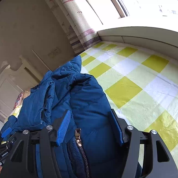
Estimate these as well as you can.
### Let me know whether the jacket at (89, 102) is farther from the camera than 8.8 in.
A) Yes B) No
B)

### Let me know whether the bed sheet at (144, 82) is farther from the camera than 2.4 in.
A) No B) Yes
B)

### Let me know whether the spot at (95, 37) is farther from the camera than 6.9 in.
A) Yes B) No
A)

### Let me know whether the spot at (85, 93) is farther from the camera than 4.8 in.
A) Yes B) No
A)

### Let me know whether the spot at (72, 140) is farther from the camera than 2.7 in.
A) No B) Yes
B)

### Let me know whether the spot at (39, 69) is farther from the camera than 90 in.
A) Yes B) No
B)

